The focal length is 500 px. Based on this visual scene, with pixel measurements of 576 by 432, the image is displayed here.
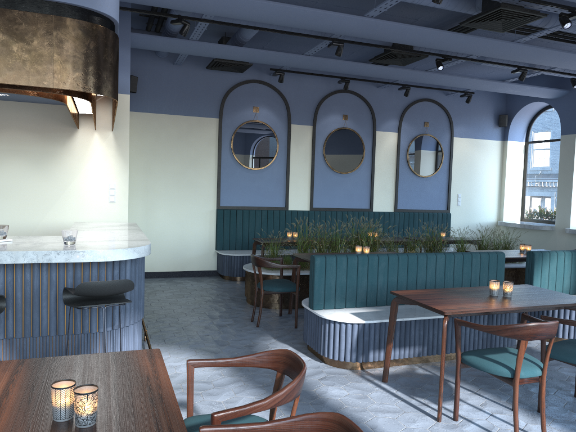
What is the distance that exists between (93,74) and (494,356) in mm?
3423

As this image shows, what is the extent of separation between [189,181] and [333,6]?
11.9 ft

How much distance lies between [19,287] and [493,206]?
944 centimetres

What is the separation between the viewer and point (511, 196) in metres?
10.6

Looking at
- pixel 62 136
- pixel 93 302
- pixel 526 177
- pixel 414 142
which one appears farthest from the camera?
pixel 526 177

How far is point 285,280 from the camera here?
5.79 metres

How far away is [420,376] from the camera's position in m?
4.24

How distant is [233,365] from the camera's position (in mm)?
2436

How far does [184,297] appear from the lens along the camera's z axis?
6.86 metres

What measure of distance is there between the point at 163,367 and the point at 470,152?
30.6ft

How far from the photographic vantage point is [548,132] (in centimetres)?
1007

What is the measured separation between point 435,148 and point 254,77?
3.89 meters

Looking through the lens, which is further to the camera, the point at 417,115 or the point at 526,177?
the point at 526,177

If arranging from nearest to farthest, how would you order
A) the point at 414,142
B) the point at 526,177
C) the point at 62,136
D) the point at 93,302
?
the point at 93,302 < the point at 62,136 < the point at 414,142 < the point at 526,177

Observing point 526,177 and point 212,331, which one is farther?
point 526,177

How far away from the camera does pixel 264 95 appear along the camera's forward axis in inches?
341

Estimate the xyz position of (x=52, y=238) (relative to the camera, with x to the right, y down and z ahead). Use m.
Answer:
(-1.87, 0.18, 3.95)

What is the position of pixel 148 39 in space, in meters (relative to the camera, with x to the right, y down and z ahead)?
(-1.83, -2.30, 6.52)

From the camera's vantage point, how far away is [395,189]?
966 cm

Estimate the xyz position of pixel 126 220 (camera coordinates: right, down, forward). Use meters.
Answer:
(-2.09, 0.06, 6.48)

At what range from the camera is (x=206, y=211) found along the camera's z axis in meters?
8.44

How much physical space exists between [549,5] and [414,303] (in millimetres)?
3368

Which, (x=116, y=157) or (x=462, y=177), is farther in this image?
(x=462, y=177)
